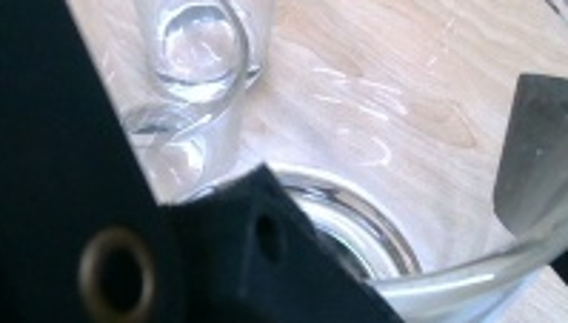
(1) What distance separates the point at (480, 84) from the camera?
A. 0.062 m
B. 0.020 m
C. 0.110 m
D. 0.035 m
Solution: C
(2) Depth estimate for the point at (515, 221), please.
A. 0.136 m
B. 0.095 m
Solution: B
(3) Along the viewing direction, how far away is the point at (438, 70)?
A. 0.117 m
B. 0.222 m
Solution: A
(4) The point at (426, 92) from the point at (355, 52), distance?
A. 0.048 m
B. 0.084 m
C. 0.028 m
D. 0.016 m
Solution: D
